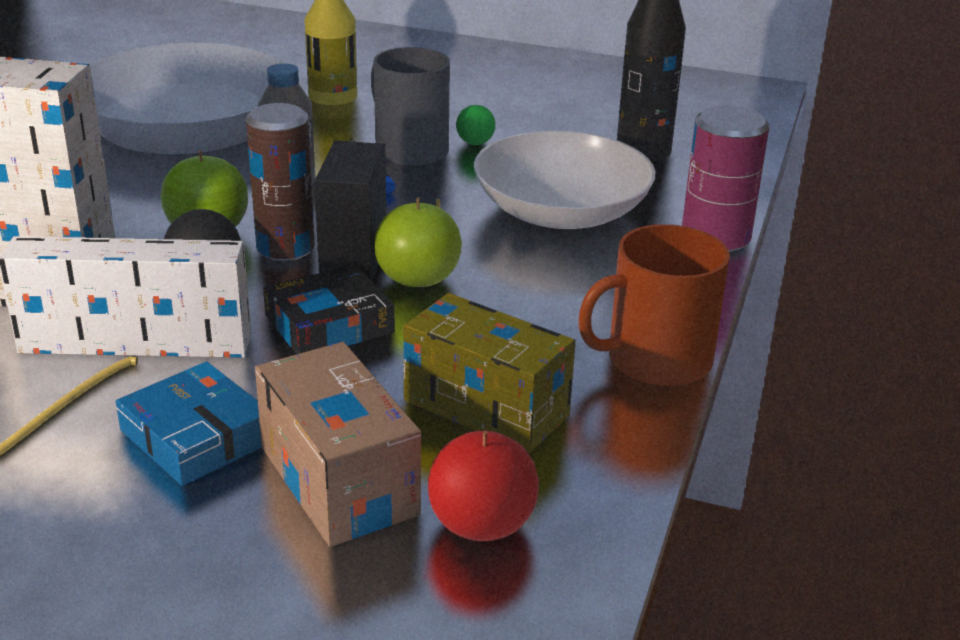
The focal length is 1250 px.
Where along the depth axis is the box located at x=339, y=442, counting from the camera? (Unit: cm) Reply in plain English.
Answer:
The distance between the lens and the box located at x=339, y=442 is 79.1 cm.
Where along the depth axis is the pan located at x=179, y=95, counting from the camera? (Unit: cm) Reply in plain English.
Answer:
The z-distance from the camera to the pan located at x=179, y=95 is 143.9 cm.
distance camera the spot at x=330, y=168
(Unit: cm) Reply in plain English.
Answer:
The spot at x=330, y=168 is at a depth of 106.7 cm.
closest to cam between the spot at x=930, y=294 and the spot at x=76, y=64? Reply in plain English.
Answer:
Comparing how far the spot at x=930, y=294 and the spot at x=76, y=64 are from the camera, the nearer is the spot at x=76, y=64.
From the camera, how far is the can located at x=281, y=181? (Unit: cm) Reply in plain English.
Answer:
The can located at x=281, y=181 sits 108.2 cm from the camera.
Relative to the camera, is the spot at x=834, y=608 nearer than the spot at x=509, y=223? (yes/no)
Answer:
no
